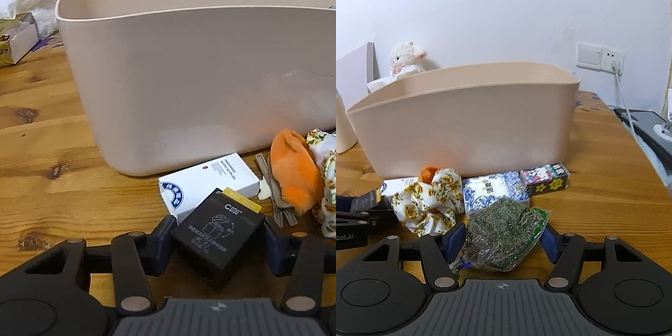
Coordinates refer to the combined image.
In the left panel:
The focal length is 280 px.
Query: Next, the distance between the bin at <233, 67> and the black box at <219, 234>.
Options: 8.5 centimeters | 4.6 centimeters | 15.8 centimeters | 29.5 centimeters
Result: 8.5 centimeters
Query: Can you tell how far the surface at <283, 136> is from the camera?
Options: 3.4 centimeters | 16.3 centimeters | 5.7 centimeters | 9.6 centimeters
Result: 16.3 centimeters
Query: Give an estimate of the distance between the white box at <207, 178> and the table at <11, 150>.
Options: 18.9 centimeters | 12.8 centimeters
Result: 18.9 centimeters
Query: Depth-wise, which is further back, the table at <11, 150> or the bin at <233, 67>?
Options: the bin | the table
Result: the table
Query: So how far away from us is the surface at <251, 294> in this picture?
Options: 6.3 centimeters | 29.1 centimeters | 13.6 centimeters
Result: 13.6 centimeters
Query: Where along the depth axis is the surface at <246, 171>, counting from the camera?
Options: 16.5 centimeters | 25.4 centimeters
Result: 16.5 centimeters
